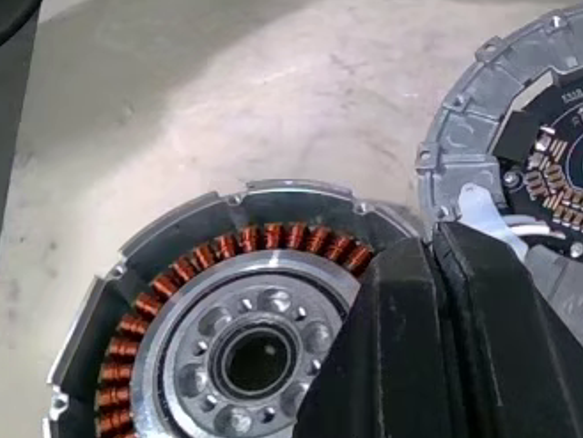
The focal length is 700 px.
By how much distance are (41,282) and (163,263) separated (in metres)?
0.064

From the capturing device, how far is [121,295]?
0.182 metres

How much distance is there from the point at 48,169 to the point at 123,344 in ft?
0.355

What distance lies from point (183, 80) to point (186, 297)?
116mm

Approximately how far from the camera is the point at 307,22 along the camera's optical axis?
0.264 metres

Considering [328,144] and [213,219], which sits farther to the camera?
[328,144]

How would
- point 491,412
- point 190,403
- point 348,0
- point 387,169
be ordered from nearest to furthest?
point 491,412, point 190,403, point 387,169, point 348,0

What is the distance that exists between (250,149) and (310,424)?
17.8 cm

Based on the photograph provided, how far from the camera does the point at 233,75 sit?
10.25 inches

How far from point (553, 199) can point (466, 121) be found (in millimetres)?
30

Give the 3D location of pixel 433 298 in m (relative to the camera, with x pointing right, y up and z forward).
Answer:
(0.016, -0.009, 0.075)

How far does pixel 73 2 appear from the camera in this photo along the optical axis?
1.026 feet

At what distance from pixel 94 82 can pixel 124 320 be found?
0.133m

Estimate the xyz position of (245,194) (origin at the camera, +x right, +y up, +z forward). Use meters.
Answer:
(-0.011, 0.006, 0.184)

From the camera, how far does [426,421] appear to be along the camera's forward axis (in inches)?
2.42

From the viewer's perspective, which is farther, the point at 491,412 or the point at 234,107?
the point at 234,107

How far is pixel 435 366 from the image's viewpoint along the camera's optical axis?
0.218 feet

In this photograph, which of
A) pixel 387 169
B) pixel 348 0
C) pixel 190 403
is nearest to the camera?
pixel 190 403

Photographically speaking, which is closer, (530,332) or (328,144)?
(530,332)

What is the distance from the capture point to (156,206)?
23.6 centimetres

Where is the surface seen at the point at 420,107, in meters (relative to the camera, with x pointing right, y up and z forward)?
(0.043, 0.037, 0.227)

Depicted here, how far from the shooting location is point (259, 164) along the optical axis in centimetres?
23.4

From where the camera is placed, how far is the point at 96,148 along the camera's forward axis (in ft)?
0.853
